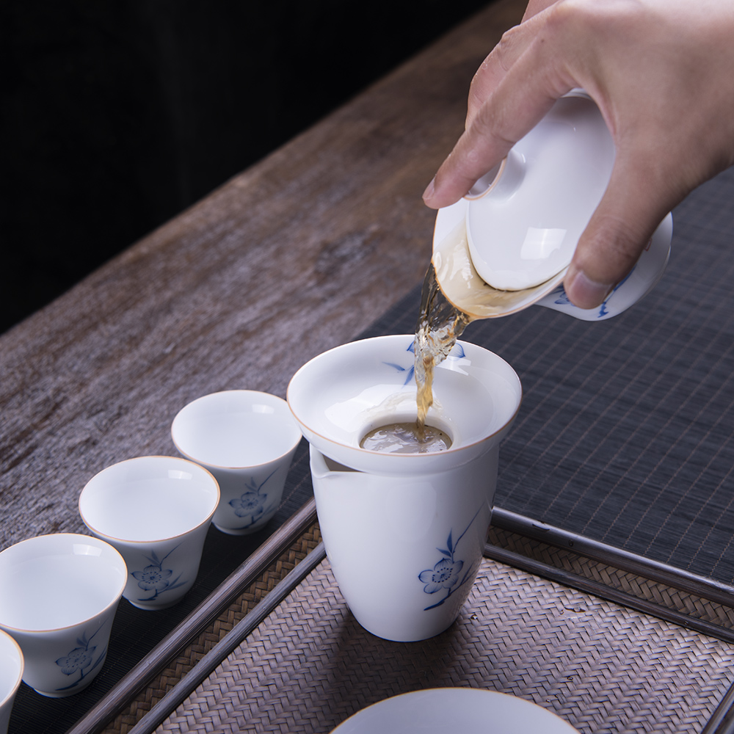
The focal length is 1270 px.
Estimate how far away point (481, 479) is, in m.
0.505
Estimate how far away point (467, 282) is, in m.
0.516
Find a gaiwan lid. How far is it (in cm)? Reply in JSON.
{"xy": [541, 197], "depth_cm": 47.5}
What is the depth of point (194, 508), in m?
0.607
